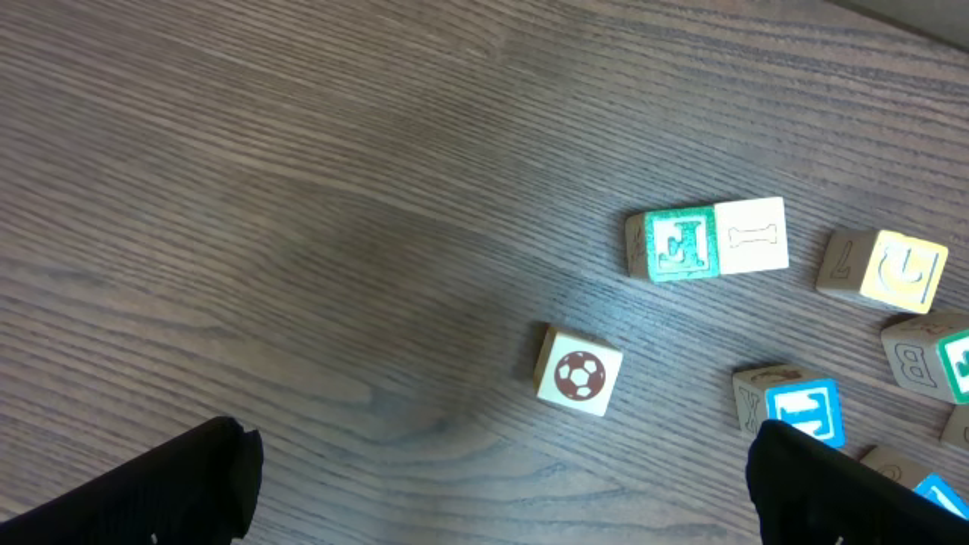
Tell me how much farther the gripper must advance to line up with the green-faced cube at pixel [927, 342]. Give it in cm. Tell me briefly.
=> It's 10.8 centimeters.
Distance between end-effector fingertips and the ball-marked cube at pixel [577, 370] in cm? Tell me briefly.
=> It's 12.3 centimeters.
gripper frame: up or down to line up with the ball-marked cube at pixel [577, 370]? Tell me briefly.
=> You'd move down.
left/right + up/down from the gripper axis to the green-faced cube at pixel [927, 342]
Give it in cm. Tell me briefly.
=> You'd move 19.4 centimeters right and 4.8 centimeters down.
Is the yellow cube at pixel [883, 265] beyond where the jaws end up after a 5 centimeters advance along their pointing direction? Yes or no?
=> yes
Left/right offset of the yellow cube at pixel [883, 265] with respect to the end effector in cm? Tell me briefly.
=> For the yellow cube at pixel [883, 265]: 17.1 centimeters right.
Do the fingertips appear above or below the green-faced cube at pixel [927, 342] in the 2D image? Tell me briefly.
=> In the 2D image, the fingertips are below the green-faced cube at pixel [927, 342].
